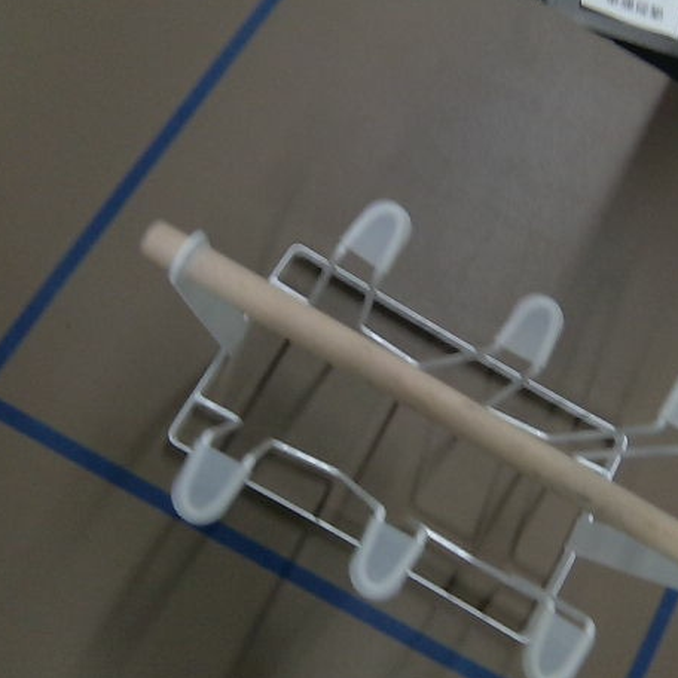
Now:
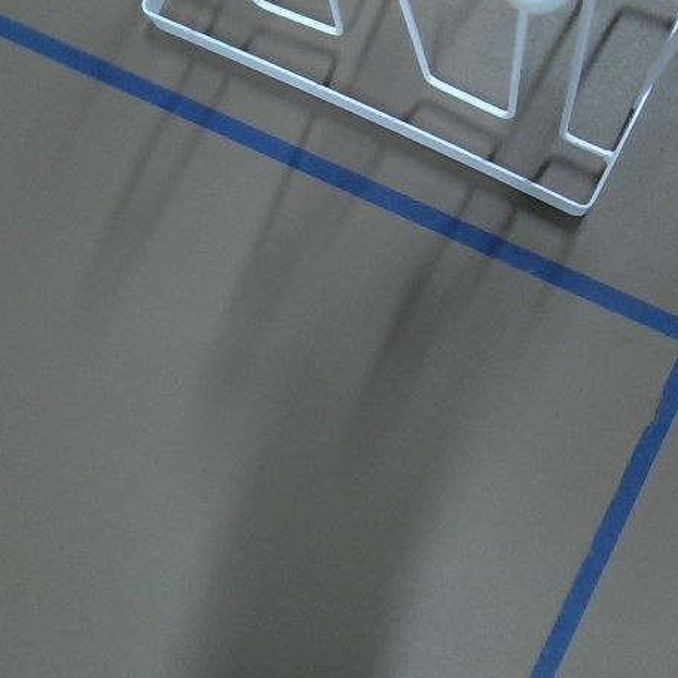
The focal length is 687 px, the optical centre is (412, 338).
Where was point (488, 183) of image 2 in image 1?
[448, 605]
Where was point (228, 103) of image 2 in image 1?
[230, 516]
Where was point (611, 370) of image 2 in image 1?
out of view
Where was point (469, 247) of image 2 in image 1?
[428, 658]
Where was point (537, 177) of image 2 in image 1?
[487, 602]
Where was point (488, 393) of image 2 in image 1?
out of view
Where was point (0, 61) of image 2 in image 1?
[20, 457]
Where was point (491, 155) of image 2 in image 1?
[452, 579]
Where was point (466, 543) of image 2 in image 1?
out of view
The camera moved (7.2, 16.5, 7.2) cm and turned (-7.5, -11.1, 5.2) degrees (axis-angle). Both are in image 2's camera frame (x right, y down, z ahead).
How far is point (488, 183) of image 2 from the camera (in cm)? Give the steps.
Same point in image 1: (448, 605)
Lens distortion: small
Without the rotation = (448, 605) rotated by (7.5, 11.1, -5.2) degrees = (600, 502)
Disparity in y = 502 − 183 = 319 px
Pixels from centre = 502 − 338 = 164 px
Depth = (focal length × move down − pixels from centre × move ahead) ÷ disparity = (687 × 16.5 − 164 × 7.2) ÷ 319 = (11335.5 − 1180.8) ÷ 319 = 10154.7 ÷ 319 = 31.8 cm
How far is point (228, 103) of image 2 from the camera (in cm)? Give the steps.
Same point in image 1: (230, 516)
Lens distortion: small
Without the rotation = (230, 516) rotated by (7.5, 11.1, -5.2) degrees = (382, 428)
Disparity in y = 428 − 103 = 325 px
Pixels from centre = 428 − 338 = 90 px
Depth = (focal length × move down − pixels from centre × move ahead) ÷ disparity = (687 × 16.5 − 90 × 7.2) ÷ 325 = (11335.5 − 648) ÷ 325 = 10687.5 ÷ 325 = 32.9 cm
